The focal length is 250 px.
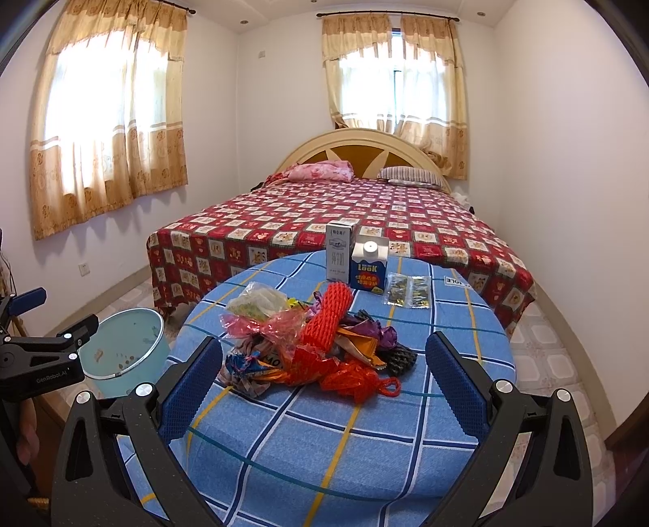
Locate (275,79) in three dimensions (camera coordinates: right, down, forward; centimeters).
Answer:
(-53.7, -220.1, 232.0)

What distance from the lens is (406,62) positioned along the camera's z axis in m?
1.88

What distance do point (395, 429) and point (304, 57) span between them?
3216 millimetres

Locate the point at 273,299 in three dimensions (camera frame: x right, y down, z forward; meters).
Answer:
(-0.064, 0.045, 0.331)

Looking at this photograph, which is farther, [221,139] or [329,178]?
[221,139]

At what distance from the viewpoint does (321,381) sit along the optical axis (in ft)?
0.93

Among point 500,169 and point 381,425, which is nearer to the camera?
point 381,425

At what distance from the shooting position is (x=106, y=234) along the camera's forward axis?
1.36 metres

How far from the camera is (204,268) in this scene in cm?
101.0

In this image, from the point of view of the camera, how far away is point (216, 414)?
23.9 cm

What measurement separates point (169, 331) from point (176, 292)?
0.28 m

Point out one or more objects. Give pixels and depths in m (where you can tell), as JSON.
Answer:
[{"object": "blue checked cloth", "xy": [332, 442], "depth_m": 0.215}, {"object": "red quilt", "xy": [344, 211]}]

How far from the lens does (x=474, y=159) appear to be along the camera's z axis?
2105 millimetres

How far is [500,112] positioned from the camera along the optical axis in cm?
174.8

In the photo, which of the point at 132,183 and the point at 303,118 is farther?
the point at 303,118

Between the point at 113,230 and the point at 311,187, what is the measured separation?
1.64 m

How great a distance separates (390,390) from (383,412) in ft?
0.12

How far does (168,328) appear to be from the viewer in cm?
125.1
